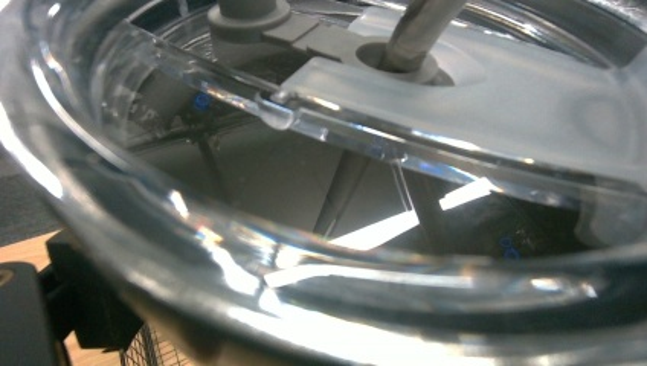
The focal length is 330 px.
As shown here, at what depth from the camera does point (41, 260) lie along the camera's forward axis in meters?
0.38

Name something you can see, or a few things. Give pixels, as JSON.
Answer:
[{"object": "clear lid", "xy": [321, 229]}]
